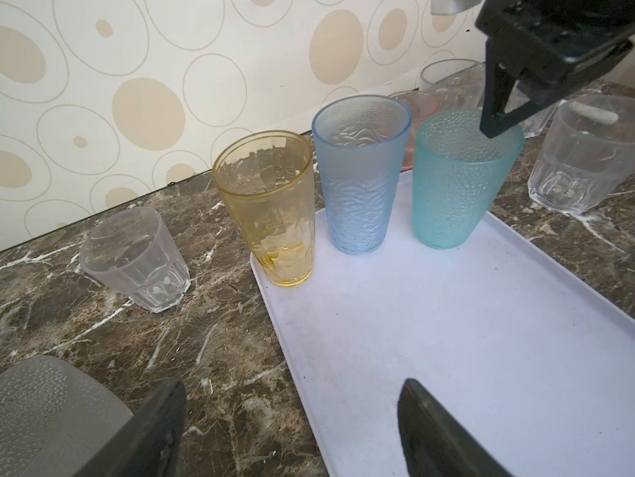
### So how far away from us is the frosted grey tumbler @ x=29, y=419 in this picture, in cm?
Depth: 15.6 cm.

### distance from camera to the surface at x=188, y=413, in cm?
23.8 cm from the camera.

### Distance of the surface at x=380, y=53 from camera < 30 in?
Yes

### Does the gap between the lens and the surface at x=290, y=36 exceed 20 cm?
Yes

